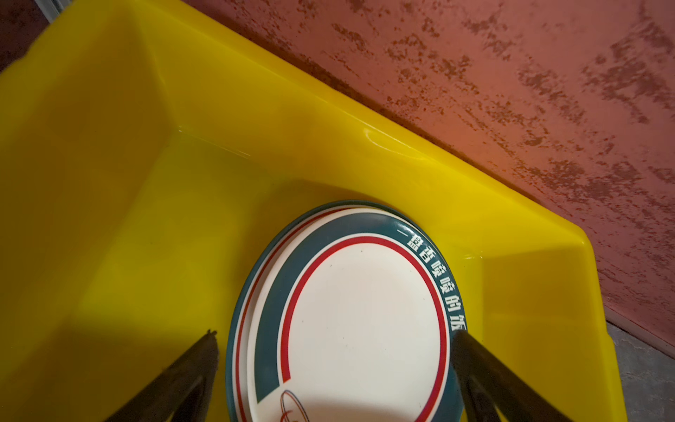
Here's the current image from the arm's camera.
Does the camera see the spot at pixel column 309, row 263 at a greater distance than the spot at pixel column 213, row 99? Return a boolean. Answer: true
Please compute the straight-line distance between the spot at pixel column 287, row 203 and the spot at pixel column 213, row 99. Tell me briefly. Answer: About 8.8 cm apart.
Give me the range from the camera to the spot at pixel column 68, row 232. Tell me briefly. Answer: Looks like 11.4 cm.
